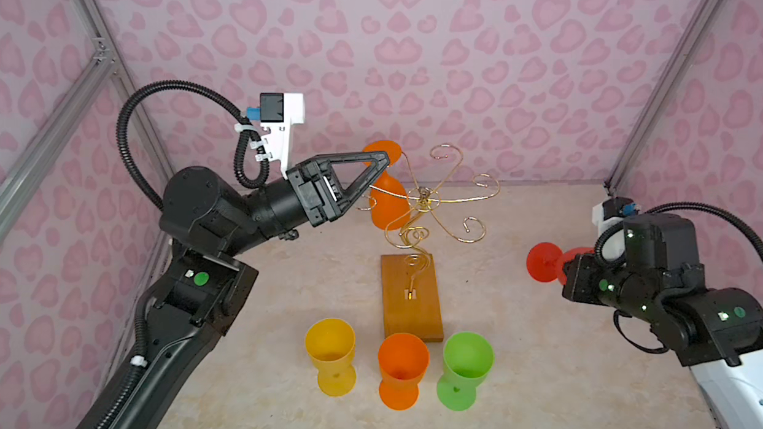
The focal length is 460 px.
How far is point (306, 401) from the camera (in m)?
0.873
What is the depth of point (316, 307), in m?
1.002
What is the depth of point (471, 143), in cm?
116.7
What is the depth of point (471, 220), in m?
0.712
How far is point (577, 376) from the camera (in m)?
0.904
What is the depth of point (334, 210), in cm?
46.2
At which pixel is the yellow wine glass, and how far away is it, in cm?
(331, 343), 83.6 cm
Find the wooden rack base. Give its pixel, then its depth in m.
(410, 306), 0.990 m
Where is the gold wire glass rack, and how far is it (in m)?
(428, 199), 0.768 m
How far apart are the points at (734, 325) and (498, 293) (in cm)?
59.3
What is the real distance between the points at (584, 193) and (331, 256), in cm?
69.4
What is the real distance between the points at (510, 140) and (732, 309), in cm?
78.0
